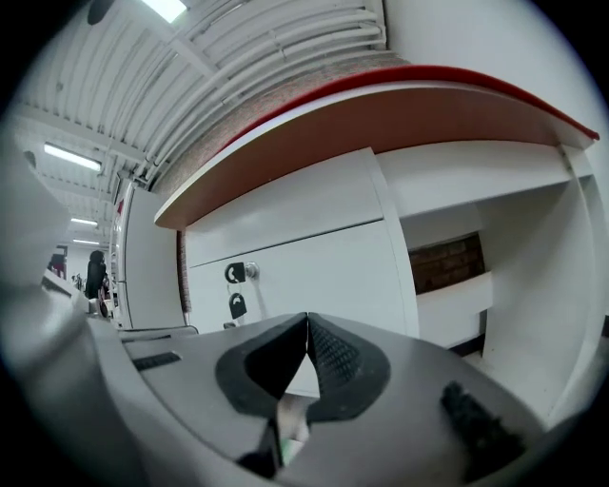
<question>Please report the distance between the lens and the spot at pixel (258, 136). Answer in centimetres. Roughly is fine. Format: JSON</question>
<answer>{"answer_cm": 10}</answer>
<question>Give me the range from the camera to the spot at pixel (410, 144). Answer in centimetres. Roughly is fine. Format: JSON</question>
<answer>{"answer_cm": 12}</answer>
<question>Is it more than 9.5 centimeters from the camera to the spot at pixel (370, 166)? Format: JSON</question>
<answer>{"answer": true}</answer>
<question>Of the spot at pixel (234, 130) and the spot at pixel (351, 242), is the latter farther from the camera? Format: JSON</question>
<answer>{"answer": false}</answer>
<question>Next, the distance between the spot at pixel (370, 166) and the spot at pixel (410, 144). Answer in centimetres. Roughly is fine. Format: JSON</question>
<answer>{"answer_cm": 6}</answer>
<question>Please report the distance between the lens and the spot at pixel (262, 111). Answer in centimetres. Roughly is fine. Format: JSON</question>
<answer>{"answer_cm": 103}</answer>
